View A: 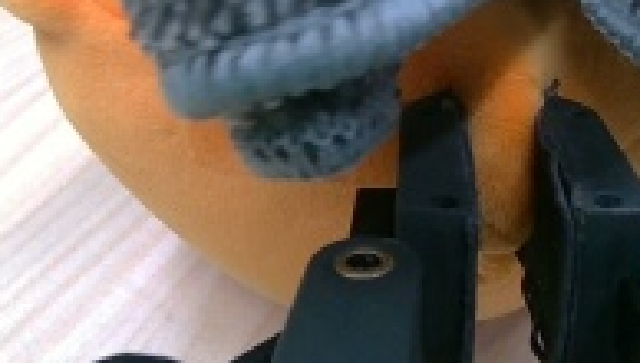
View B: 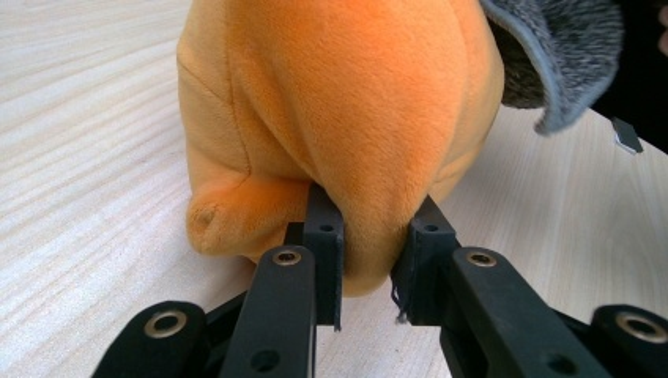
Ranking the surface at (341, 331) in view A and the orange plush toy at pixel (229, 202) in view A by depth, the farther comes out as the orange plush toy at pixel (229, 202) in view A.
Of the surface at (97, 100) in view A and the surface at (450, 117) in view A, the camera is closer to the surface at (450, 117) in view A.
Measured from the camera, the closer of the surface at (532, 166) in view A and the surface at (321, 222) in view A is the surface at (532, 166) in view A.
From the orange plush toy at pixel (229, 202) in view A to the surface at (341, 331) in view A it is 62 mm.
